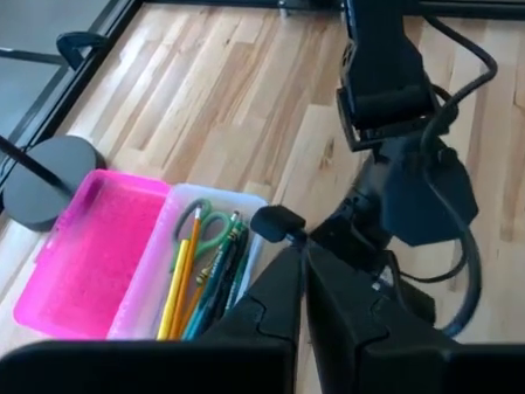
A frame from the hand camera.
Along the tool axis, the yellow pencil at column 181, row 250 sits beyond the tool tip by 32.9 cm.
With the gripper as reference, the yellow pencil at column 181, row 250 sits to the left.
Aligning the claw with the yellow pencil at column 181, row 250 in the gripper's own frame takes 12.4 cm left and 16.4 cm down.
